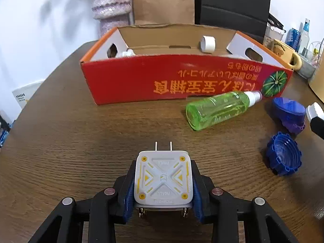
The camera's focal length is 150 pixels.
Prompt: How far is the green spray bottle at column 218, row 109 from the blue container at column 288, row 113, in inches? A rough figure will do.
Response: Around 5 inches

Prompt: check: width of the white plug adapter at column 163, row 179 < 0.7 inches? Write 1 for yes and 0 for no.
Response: 0

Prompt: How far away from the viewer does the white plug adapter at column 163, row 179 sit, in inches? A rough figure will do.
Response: Around 4 inches

